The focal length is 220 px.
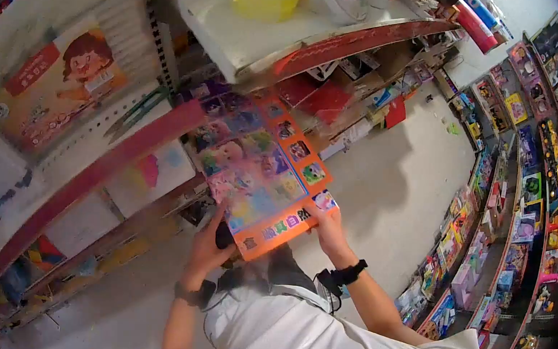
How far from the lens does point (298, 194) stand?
0.481 m

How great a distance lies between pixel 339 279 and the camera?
39.8 cm

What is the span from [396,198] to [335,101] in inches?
61.50

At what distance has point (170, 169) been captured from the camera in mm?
460

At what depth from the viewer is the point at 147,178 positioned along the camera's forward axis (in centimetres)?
43.0

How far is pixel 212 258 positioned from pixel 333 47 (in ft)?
1.363

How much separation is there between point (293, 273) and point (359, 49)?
2.928 feet

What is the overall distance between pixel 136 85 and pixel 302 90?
1.545ft

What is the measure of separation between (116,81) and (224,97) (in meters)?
0.346

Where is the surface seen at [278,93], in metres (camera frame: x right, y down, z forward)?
(0.001, -0.211, 0.558)

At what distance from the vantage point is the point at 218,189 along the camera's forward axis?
0.462m

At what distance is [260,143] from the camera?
502mm

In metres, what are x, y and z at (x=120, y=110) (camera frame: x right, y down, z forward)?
(-0.206, -0.083, 0.226)

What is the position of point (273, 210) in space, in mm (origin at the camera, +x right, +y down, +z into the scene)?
(-11, 75, 464)

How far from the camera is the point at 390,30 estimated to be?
0.212 meters

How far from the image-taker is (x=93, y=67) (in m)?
0.157

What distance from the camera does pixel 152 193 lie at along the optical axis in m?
0.453

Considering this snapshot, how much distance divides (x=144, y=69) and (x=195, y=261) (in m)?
0.363
